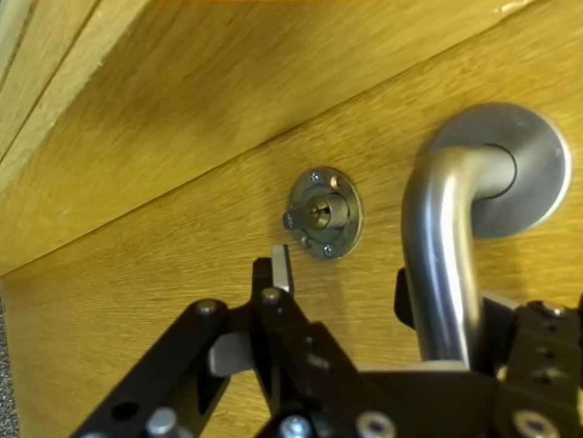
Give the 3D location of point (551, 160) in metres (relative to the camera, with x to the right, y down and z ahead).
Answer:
(0.085, -0.019, 0.144)

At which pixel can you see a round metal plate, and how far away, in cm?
[527,182], 14.9 cm

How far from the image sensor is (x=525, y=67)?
0.491ft

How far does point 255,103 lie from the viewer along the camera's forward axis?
0.176 meters

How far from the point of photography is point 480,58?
159 mm

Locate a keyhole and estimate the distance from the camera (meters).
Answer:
(323, 213), 0.196 meters

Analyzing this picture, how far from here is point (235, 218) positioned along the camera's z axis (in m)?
0.267

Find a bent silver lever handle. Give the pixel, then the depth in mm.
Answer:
[439,244], 116 mm

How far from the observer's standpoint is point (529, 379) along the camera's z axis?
0.087m

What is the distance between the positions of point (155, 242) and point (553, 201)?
0.286 metres

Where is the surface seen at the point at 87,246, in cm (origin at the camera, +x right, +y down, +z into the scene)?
(-23.5, 3.2, 46.2)

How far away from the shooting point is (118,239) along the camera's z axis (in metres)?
0.400

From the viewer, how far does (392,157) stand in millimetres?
187

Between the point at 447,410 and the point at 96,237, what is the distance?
1.415ft

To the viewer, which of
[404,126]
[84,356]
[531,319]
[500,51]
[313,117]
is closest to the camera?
[531,319]

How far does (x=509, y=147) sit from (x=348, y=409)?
0.117m

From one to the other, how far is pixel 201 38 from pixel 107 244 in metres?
0.350

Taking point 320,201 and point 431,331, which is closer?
point 431,331

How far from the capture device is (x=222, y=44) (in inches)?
4.90

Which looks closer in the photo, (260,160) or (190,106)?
(190,106)
